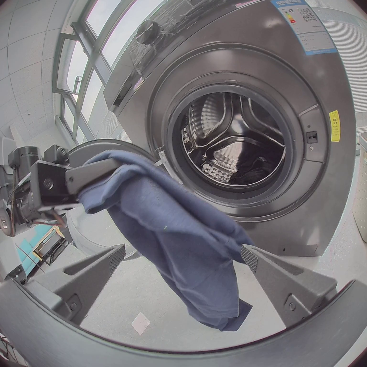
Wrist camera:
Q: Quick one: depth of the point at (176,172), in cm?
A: 40.9
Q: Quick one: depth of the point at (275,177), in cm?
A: 27.6
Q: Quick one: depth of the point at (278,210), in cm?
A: 27.9
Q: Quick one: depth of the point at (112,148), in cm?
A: 31.4
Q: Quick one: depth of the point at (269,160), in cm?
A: 31.5
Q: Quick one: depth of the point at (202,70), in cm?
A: 18.2
